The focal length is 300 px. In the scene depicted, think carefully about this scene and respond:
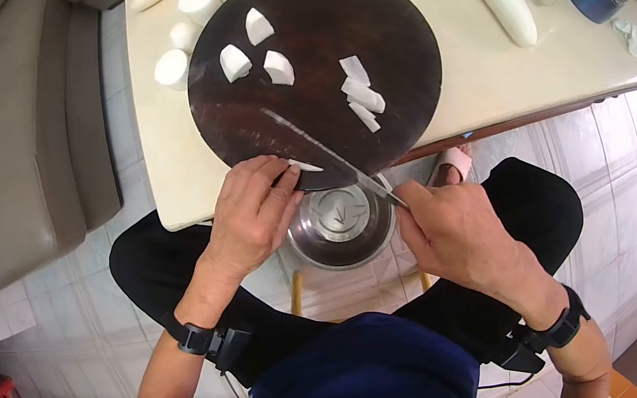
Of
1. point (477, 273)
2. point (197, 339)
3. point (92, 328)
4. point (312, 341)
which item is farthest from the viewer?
point (92, 328)

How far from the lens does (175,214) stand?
15.45 inches

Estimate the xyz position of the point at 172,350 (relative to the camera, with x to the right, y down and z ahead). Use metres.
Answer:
(-0.166, 0.171, 0.286)

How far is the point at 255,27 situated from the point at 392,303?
0.773 metres

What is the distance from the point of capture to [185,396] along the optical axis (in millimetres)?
285

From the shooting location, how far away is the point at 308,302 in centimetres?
87.1

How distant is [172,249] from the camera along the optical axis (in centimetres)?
43.3

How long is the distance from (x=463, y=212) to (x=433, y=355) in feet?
0.730

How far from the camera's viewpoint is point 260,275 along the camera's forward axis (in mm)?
831

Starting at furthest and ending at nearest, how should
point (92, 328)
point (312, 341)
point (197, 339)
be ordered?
point (92, 328) > point (312, 341) > point (197, 339)

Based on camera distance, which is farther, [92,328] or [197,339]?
[92,328]

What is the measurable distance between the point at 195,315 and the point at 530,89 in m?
0.545

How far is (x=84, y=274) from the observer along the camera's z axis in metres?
0.962

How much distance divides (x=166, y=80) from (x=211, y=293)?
287 millimetres

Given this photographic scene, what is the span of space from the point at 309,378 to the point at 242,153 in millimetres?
285

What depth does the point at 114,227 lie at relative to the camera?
94.6cm

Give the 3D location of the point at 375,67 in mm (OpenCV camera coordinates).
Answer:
(66, -151, 322)

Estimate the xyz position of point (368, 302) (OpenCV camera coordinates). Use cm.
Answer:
(14.6, 29.9, 83.6)

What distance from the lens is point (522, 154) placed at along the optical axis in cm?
80.0

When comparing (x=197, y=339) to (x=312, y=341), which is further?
(x=312, y=341)

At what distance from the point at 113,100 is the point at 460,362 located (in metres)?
1.302

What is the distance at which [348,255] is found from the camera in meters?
0.835
